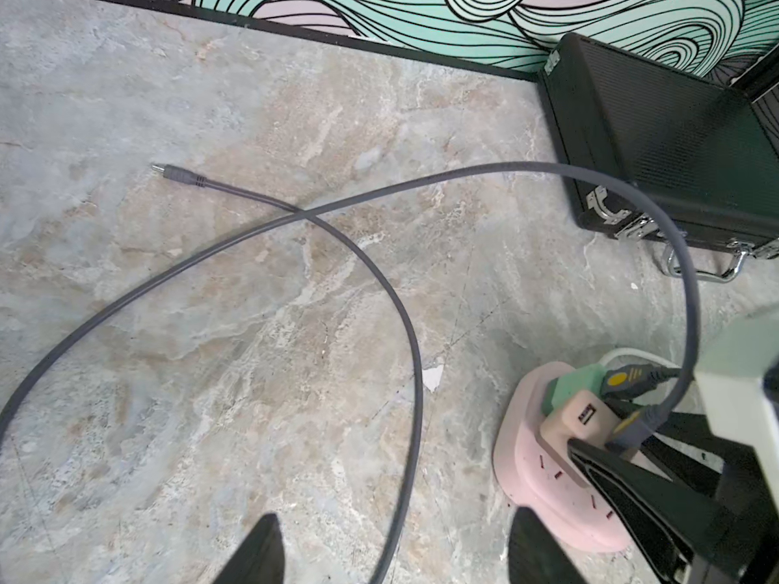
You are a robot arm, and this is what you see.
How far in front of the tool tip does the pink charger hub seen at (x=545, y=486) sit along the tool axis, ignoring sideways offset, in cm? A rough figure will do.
about 13 cm

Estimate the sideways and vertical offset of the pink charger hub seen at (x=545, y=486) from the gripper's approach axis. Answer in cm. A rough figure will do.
right 9 cm, then down 15 cm

